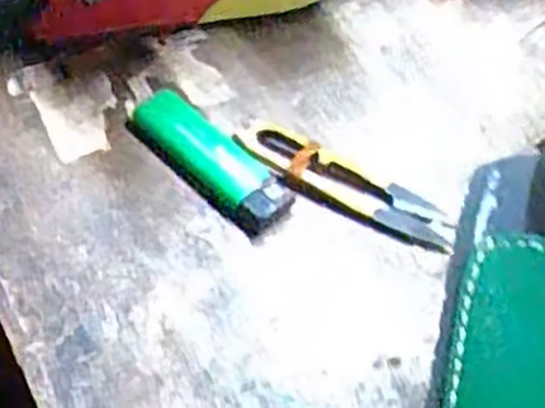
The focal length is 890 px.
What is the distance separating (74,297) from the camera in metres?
0.345

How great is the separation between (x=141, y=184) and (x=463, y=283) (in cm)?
17.6

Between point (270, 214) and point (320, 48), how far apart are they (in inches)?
4.24

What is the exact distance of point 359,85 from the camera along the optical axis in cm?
42.5

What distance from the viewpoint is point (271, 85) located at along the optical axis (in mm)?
419

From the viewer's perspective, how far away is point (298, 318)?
0.351 m

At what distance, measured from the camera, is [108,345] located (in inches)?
13.14

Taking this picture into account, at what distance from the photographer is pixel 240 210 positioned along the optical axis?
0.370m

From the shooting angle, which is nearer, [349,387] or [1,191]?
[349,387]

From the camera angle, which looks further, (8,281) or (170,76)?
(170,76)

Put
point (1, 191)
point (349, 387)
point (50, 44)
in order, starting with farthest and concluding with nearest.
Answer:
point (50, 44) → point (1, 191) → point (349, 387)

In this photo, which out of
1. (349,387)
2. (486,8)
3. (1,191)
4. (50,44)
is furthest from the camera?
(486,8)

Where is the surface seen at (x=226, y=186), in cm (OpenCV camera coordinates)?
(-2.0, -0.7, 37.8)

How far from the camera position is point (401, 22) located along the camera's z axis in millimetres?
451

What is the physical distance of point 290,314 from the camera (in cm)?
35.1

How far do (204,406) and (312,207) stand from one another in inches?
3.89

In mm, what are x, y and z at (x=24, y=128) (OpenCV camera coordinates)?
(-111, -34, 391)

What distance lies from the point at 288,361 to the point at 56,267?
98 mm

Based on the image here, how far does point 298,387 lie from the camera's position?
0.334 m

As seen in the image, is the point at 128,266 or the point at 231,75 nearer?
the point at 128,266

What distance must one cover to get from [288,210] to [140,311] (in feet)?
0.249

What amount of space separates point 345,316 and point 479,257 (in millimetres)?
117

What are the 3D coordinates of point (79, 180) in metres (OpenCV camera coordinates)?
(-0.083, -0.010, 0.379)
